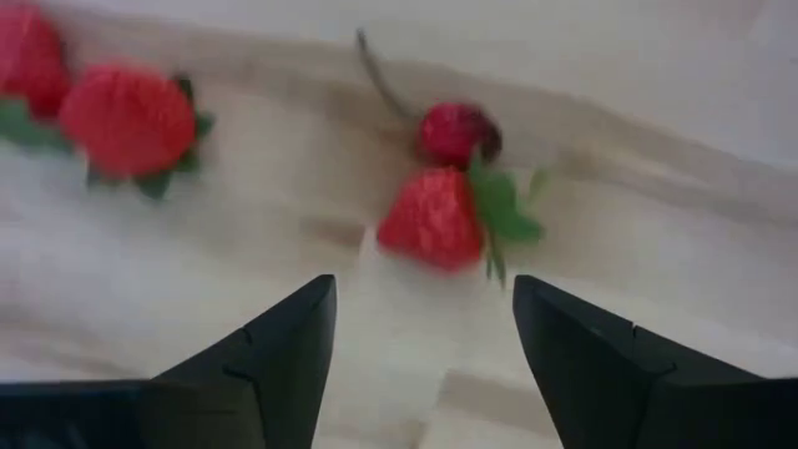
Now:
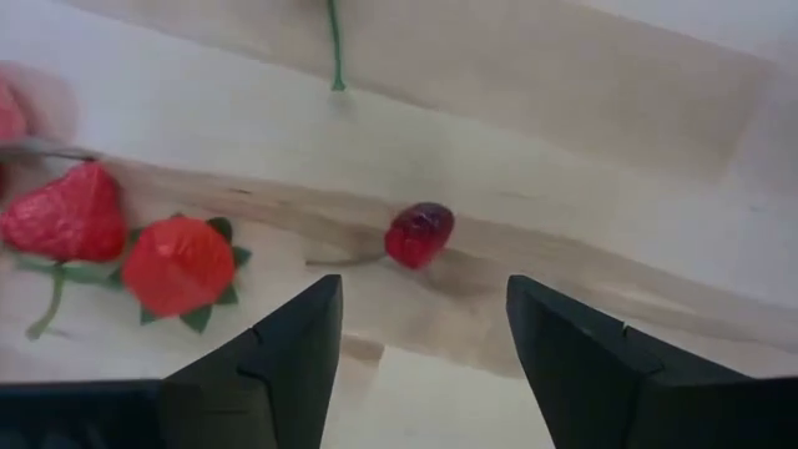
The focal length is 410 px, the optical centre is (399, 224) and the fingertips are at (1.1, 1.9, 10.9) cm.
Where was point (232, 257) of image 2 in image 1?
[194, 121]
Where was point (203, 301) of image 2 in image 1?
[160, 164]
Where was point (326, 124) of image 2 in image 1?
out of view
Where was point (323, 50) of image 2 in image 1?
out of view
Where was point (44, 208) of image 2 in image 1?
out of view
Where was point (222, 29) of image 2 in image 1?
out of view
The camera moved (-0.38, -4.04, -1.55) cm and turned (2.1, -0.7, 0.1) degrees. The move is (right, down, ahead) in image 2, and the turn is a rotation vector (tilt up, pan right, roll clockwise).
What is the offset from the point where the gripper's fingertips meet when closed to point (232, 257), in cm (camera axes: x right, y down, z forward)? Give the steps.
In image 1: (194, 121)
Lens distortion: small
Without the rotation = (194, 121) rotated by (-2.1, 0.7, -0.1) degrees = (202, 138)
Parallax in y = 138 - 257 = -119 px
Pixels from centre = 138 - 224 = -86 px
Depth = (focal length * move down - pixels from centre * move ahead) / parallax = (410 * (-4.04) - (-86) * (-1.55)) / (-119) = (-1656.4 - 133.3) / (-119) = -1789.7 / (-119) = 15.0 cm
Right of the camera = (x - centre x) * depth / focal length = (232 - 399) * 15.0 / 410 = -6.1 cm
Down from the camera = (y - centre y) * depth / focal length = (257 - 224) * 15.0 / 410 = 1.2 cm
Offset = (right, down, depth) - fingertips = (-6.1, 1.2, 15.0) - (1.1, 1.9, 10.9) = (-7.2, -0.7, 4.1) cm
Between the fingers? no
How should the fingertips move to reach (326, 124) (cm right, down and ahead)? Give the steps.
In image 1: out of view, so can't triangulate
Estimated depth ~ 13.9 cm
Right of the camera = (x - centre x) * depth / focal length = (326 - 399) * 13.9 / 410 = -2.5 cm
Down from the camera = (y - centre y) * depth / focal length = (124 - 224) * 13.9 / 410 = -3.4 cm
Offset = (right, down, depth) - fingertips = (-2.5, -3.4, 13.9) - (1.1, 1.9, 10.9) = (-3.6, -5.3, 3.0) cm
Between the fingers? no
